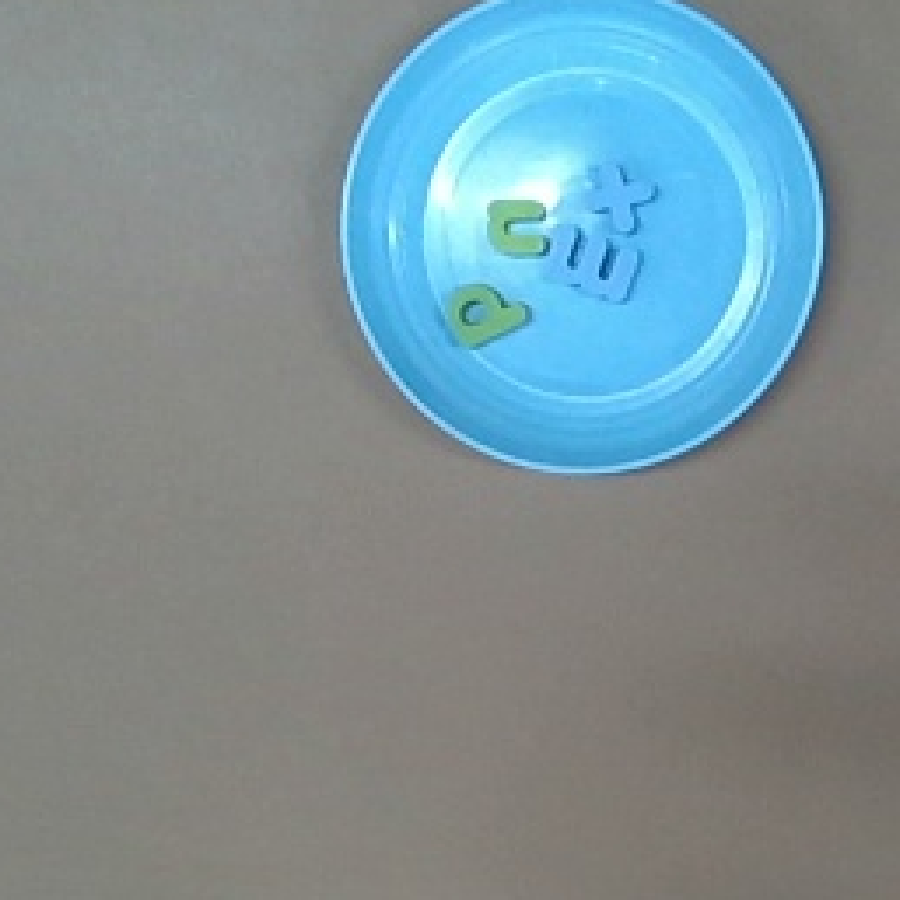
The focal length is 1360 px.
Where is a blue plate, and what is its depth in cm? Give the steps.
Position in the image: (583, 183)
Edges: (344, 227), (821, 227)
Apparent span = 821 - 344 = 477 px
Physical span ≈ 19.7 cm
Distance = focal length · physical span / apparent span = 1360 · 19.7 / 477 = 56.2 cm
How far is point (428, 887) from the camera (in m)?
0.635
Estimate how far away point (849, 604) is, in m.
0.612
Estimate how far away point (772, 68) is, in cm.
57.2
